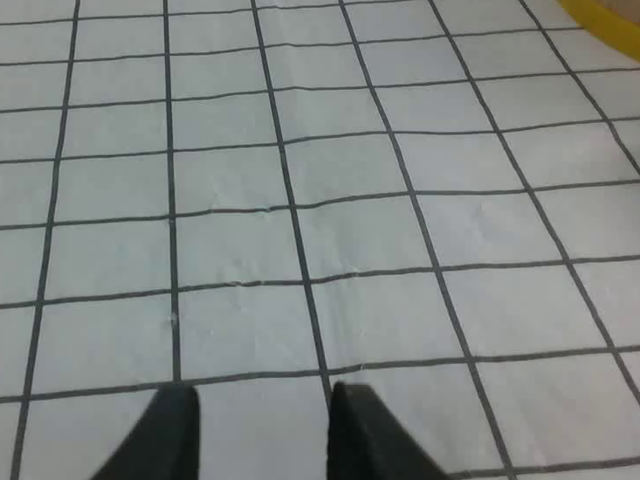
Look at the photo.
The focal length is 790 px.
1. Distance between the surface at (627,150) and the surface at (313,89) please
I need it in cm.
14.0
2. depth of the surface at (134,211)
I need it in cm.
31.2
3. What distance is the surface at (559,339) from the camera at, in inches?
11.1
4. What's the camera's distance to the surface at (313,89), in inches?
14.9
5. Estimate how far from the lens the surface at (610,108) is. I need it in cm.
37.9
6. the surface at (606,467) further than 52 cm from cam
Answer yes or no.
no
